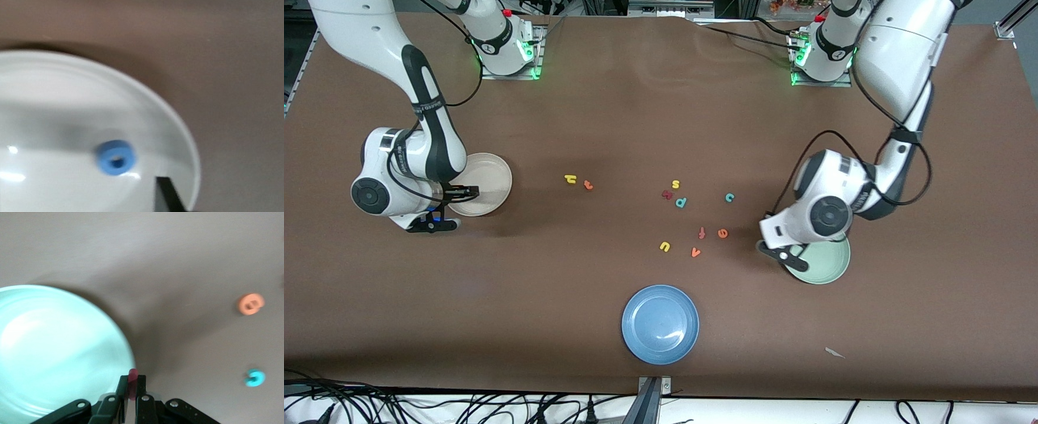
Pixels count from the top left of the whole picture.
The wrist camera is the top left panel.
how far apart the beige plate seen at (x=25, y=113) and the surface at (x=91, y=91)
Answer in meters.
0.044 m

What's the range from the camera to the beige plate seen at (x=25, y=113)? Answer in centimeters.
18.4 cm

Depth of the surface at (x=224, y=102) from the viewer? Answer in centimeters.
20.6 cm

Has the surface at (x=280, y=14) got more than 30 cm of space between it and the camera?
nope

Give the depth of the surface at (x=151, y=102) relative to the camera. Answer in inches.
7.2 in

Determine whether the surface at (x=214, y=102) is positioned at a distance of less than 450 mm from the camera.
yep

